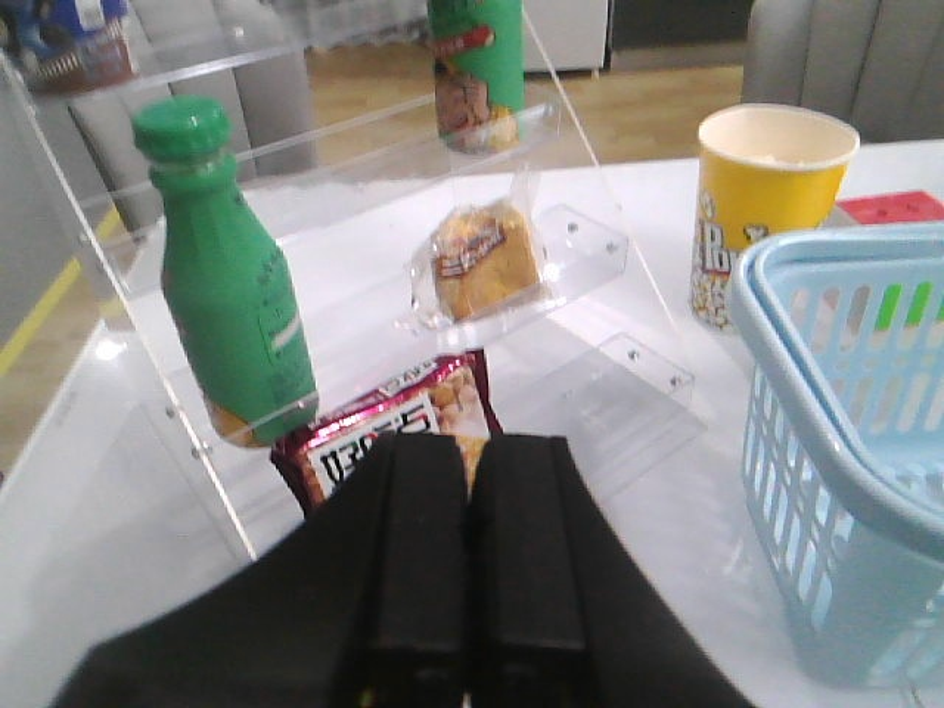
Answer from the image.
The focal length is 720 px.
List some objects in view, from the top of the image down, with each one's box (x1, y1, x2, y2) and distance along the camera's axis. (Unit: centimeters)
green can: [428, 0, 525, 152], 48.8 cm
green bottle: [133, 96, 317, 447], 36.7 cm
yellow paper cup: [690, 103, 860, 330], 53.9 cm
red object: [838, 190, 944, 224], 64.0 cm
packaged bread: [432, 201, 540, 322], 48.8 cm
light blue plastic basket: [730, 223, 944, 686], 30.0 cm

